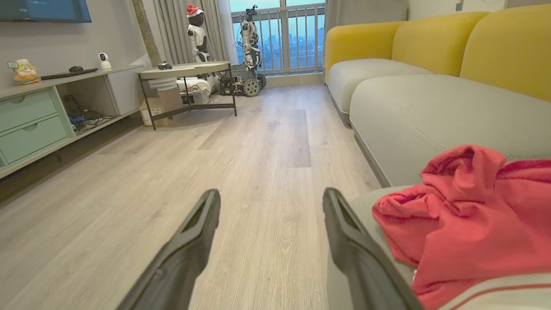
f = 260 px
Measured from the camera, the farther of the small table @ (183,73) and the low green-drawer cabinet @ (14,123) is the small table.
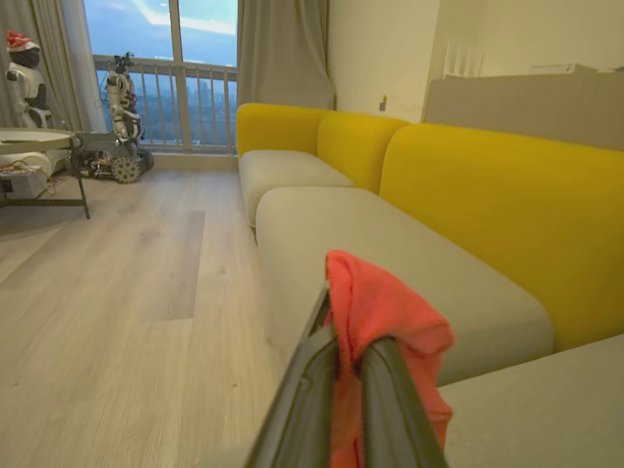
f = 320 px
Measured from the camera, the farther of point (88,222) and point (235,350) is point (88,222).
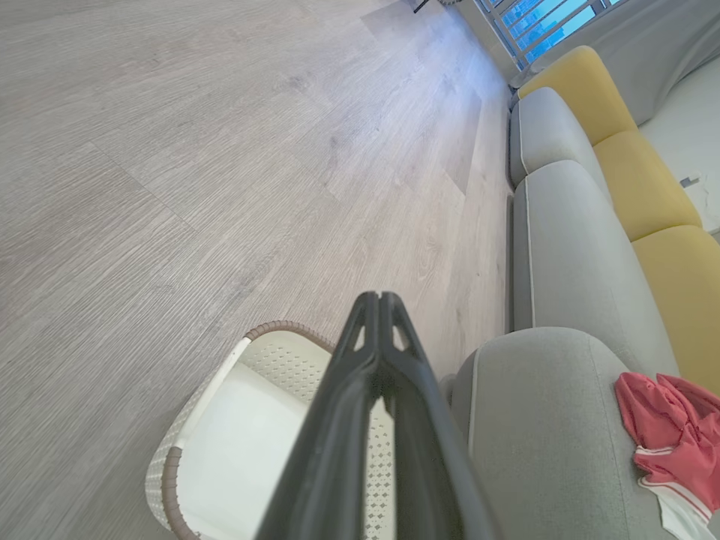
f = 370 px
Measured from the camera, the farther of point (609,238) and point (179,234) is point (609,238).
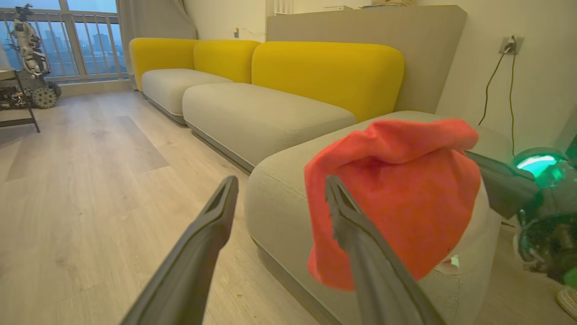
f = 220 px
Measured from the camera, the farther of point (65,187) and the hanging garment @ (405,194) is point (65,187).
